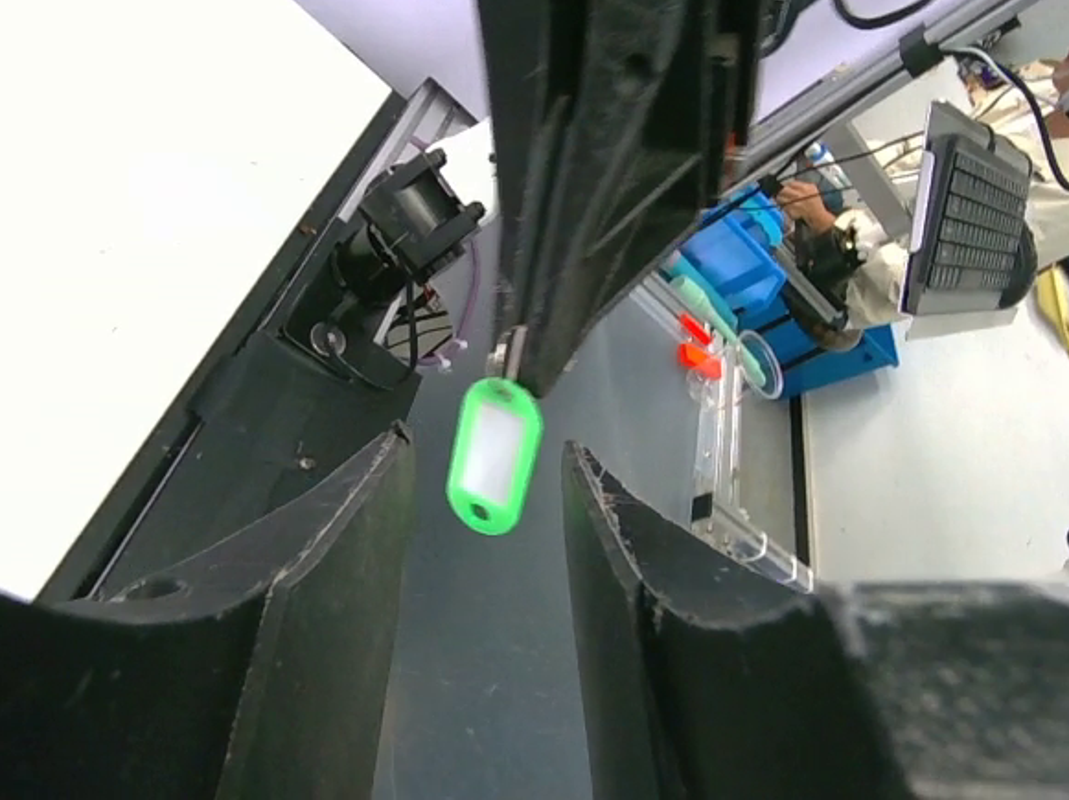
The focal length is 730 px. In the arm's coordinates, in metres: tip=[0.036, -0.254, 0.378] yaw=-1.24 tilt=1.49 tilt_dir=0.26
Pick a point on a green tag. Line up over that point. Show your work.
Green tag: pixel (501, 427)
Spot straight below the gripper: (48, 673)
Offset right in the picture ≈ 0.021 m
Offset up in the picture ≈ 0.020 m
Picture right, in the arm's axes = (cos(yaw), sin(yaw)) = (cos(-1.24), sin(-1.24)) = (0.325, -0.946)
Picture up, in the arm's axes = (-sin(yaw), cos(yaw)) = (0.946, 0.325)
Move = offset right · picture right + offset up · picture up = 0.021 · (0.325, -0.946) + 0.020 · (0.946, 0.325) = (0.026, -0.013) m
New position = tip + move = (0.036, -0.254) + (0.026, -0.013) = (0.062, -0.267) m
Distance to move = √(0.026² + (-0.013)²) = 0.029 m
Lined up already (within 0.02 m)? 0.029 ≥ 0.02, so no
